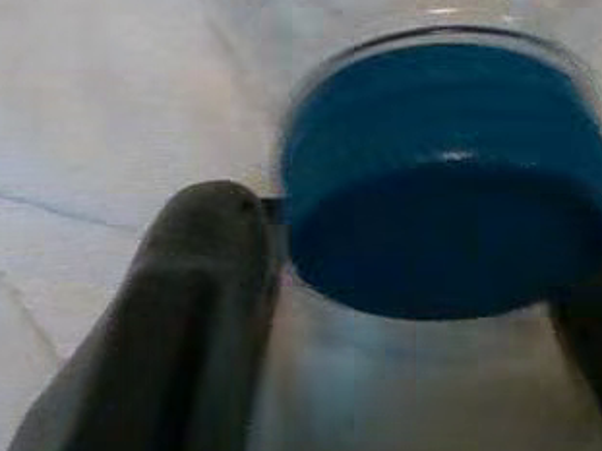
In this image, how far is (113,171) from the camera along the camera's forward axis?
11.1 cm

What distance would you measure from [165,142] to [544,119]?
0.06 m

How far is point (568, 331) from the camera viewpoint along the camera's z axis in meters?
0.09

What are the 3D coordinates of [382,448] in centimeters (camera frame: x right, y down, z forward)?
(1.0, 2.6, 9.5)

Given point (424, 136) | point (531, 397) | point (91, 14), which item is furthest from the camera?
point (91, 14)

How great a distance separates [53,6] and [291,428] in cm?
7.5

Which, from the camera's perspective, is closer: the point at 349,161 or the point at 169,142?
the point at 349,161

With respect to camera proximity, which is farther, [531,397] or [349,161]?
[531,397]

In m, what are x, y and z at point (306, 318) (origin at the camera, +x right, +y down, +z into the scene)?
(0.001, 0.012, 0.102)

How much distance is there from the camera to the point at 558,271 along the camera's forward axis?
77 millimetres

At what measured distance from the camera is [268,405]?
9.9 centimetres

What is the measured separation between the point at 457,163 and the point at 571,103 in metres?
0.01

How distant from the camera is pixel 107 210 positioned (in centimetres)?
10.8

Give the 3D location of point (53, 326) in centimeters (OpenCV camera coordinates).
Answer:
(-3.1, 1.2, 10.2)

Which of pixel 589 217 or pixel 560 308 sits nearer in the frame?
pixel 589 217

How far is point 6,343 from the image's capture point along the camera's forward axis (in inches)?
4.00

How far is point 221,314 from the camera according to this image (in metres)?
0.07

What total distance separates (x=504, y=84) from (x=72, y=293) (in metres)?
0.06

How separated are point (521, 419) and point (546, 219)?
1.33 inches

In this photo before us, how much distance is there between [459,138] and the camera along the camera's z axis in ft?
0.21

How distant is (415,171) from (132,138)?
0.06 meters

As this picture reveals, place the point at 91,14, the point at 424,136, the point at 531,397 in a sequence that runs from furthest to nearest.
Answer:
1. the point at 91,14
2. the point at 531,397
3. the point at 424,136

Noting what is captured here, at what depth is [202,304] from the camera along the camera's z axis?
0.07 m
